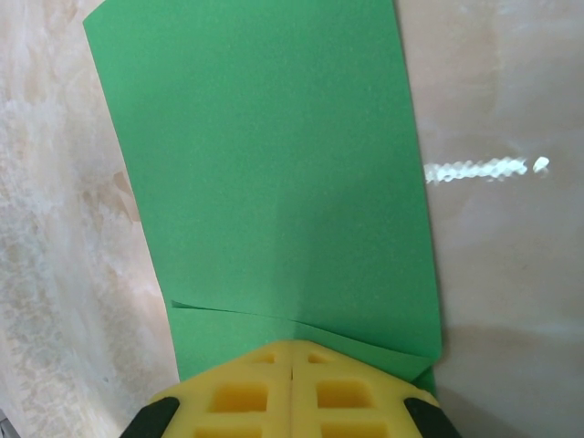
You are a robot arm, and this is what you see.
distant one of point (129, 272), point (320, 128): Point (129, 272).
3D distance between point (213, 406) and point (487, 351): 5 cm.
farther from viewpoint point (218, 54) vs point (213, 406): Point (218, 54).
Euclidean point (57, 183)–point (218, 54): 14 cm.
